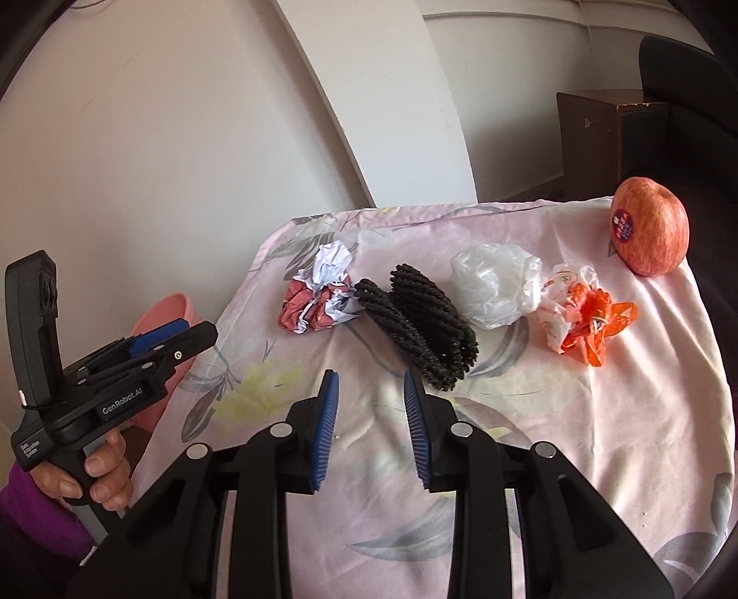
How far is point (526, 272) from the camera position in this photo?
14.7cm

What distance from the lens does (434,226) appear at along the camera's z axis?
0.942 ft

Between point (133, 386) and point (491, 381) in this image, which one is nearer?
point (133, 386)

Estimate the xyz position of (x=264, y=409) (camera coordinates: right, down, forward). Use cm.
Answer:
(-8.6, 8.7, 21.2)

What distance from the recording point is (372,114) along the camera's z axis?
49.9cm

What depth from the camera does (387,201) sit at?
63.6 cm

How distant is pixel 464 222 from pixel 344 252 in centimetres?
12.5

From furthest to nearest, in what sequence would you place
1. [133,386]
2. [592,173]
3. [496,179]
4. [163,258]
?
[496,179], [163,258], [592,173], [133,386]

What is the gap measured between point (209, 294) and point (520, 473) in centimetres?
88.3

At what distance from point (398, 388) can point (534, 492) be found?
13.4 cm

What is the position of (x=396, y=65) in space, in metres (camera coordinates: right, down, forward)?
(0.056, -0.497, 0.436)

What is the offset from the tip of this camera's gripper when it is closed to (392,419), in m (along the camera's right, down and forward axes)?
(0.014, 0.038, 0.042)

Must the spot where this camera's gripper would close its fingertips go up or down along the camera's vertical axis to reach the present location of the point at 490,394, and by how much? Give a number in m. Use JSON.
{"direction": "down", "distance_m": 0.020}

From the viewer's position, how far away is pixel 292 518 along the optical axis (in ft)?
0.460

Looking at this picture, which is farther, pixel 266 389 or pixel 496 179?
pixel 496 179

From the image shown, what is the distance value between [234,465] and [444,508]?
0.116 m

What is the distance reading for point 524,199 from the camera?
3.220ft

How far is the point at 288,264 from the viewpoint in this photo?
1.160 feet

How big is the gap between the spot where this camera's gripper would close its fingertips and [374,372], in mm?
74

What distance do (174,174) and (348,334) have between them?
65.3 centimetres

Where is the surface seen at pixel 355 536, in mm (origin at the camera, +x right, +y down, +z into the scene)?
(-8, 134, 123)

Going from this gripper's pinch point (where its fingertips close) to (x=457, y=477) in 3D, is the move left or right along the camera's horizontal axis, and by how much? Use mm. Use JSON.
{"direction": "right", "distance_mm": 24}

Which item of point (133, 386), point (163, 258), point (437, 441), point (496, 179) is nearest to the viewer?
point (437, 441)

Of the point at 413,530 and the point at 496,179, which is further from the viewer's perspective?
the point at 496,179

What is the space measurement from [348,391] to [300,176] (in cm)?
61.0

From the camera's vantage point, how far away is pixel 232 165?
574 millimetres

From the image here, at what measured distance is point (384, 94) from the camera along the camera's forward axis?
47.5cm
